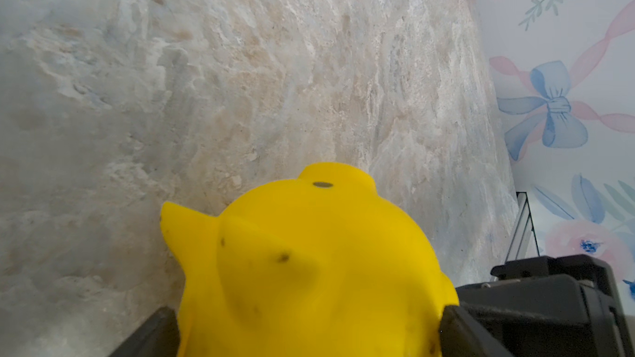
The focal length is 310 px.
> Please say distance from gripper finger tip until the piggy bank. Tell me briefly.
About 1.5 centimeters.
